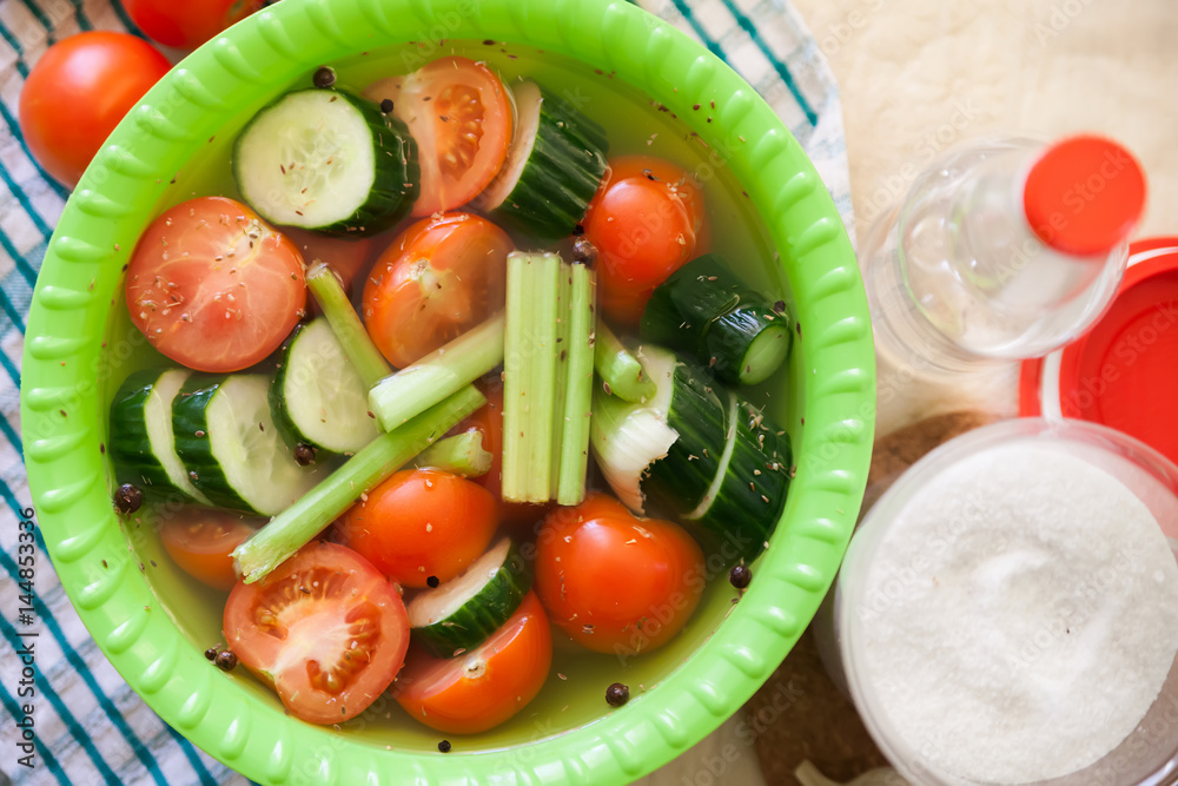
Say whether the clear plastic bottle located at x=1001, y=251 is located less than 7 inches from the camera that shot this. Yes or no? no
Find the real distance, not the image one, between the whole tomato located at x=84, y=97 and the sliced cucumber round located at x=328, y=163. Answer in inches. Roughly 4.2 inches.
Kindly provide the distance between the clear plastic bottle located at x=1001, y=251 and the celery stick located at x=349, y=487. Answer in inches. About 8.6 inches apart.
